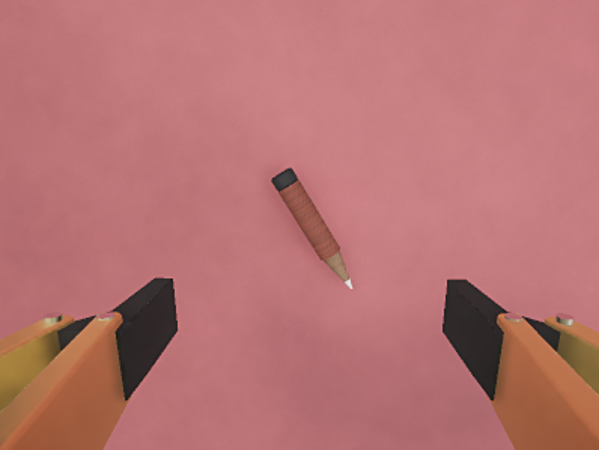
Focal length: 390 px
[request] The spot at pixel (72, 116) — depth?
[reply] I'd say 9.3 inches.
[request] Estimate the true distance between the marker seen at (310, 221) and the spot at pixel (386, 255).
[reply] The distance is about 2.2 inches.
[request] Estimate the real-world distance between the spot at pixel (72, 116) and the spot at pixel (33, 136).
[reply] The distance is about 1.0 inches.
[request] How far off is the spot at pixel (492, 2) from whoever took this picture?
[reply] Maybe 8.7 inches.
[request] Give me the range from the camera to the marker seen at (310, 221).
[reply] Its depth is about 9.2 inches.
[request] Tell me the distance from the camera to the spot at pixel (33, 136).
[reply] The depth is 9.4 inches.
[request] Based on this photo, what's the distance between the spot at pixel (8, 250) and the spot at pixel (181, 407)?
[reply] Just about 6.0 inches.
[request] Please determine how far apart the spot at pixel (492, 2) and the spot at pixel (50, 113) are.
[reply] Roughly 10.1 inches.
